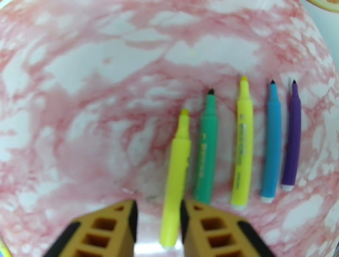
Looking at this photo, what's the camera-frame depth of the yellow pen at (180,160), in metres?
~0.133 metres

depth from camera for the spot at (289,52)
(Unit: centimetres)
~16.9 centimetres

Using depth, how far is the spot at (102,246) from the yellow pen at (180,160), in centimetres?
~8.8 centimetres

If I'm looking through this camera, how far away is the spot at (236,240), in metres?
~0.049 metres

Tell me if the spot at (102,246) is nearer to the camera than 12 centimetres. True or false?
True

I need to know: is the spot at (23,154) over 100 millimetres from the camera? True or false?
True

